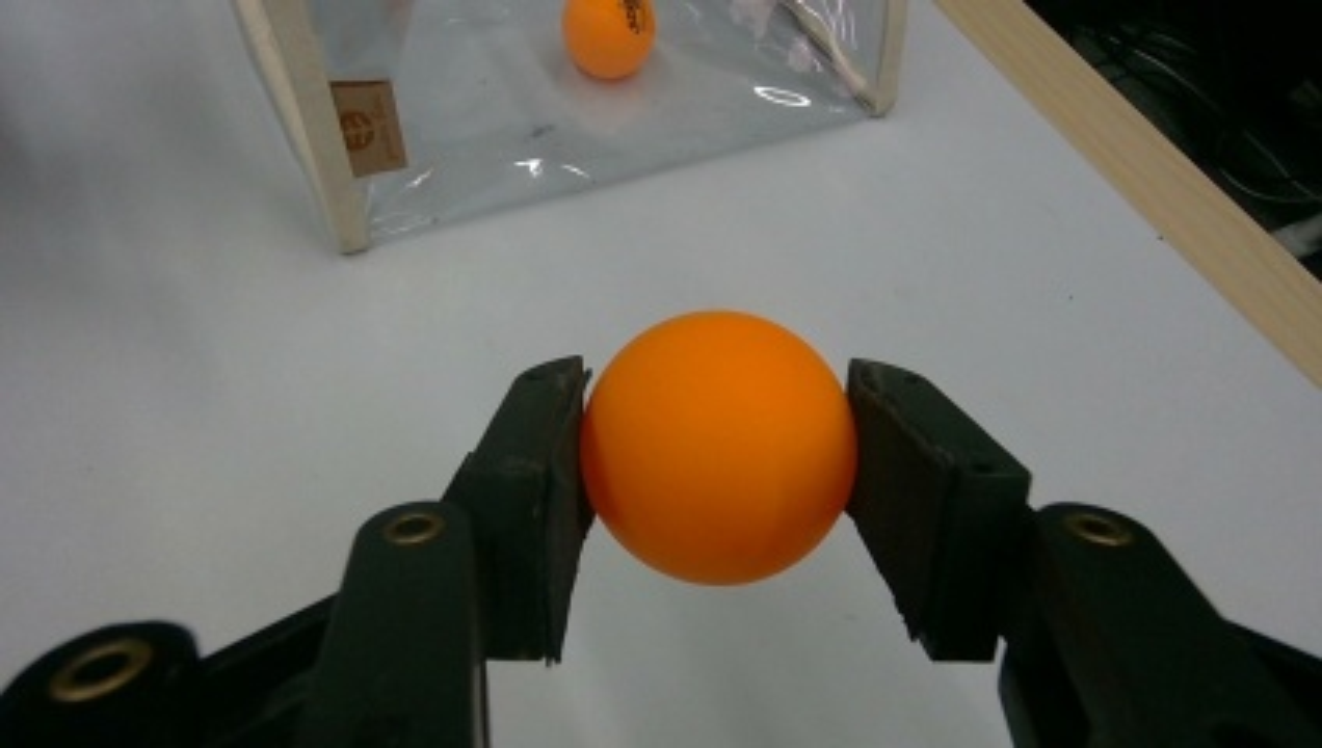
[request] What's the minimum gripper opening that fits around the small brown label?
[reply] 0.017 metres
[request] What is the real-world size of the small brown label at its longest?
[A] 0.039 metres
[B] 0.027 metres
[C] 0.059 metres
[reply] B
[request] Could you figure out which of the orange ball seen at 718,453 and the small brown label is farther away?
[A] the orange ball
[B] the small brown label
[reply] B
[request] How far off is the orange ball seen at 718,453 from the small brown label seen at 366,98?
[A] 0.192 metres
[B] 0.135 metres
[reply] A
